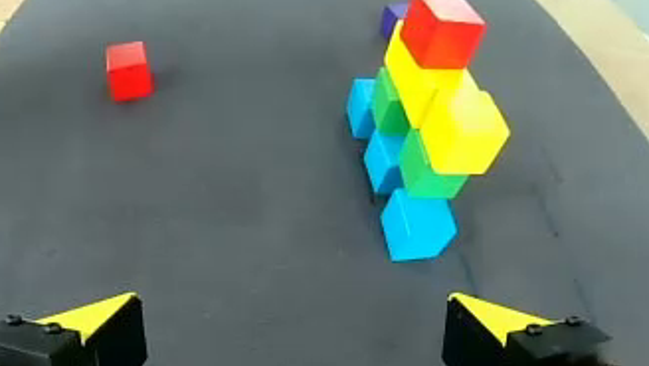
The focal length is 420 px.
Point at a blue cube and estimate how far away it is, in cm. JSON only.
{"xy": [418, 226], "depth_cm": 21.4}
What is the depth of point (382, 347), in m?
0.194
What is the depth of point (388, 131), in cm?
24.6
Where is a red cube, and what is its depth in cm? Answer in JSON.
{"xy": [444, 28], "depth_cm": 18.7}
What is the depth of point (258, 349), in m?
0.188
